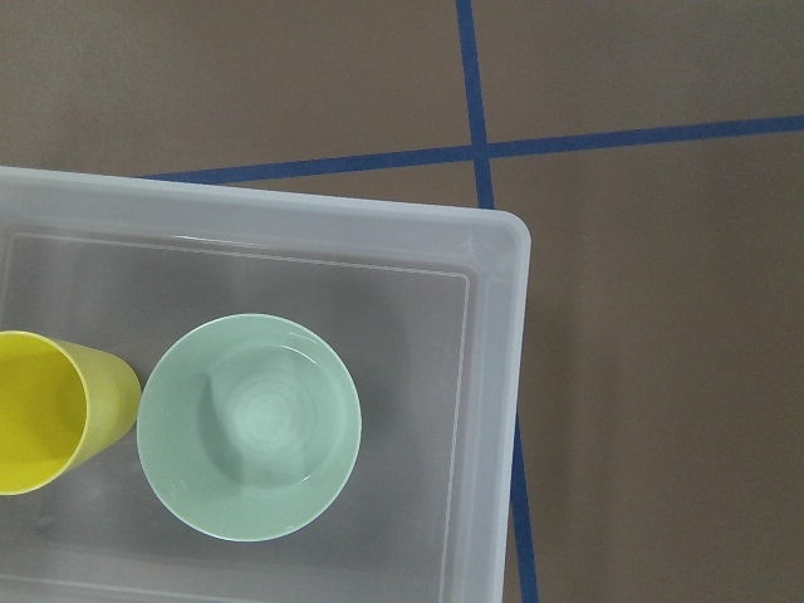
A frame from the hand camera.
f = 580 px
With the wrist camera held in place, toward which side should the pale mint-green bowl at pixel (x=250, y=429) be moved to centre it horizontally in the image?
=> Right.
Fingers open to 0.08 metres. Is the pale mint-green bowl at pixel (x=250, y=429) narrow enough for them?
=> No.
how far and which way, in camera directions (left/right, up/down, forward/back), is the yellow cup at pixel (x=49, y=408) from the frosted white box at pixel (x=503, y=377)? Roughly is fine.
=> Left 0.25 metres / down 0.03 metres / forward 0.07 metres.
